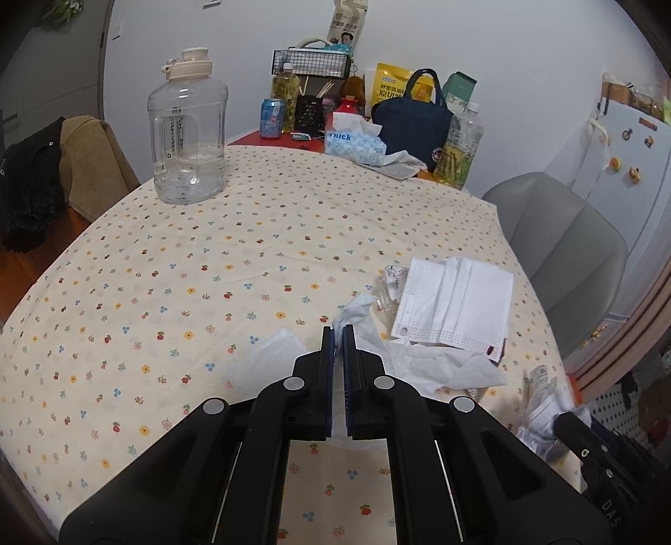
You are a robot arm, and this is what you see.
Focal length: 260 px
Weighing point (406, 133) against point (448, 86) for camera distance, the nearer is point (406, 133).
Weighing point (167, 366) against point (425, 273) for camera distance, the nearer is point (167, 366).
Weighing point (338, 57) against point (413, 178) for camera distance, the nearer is point (413, 178).
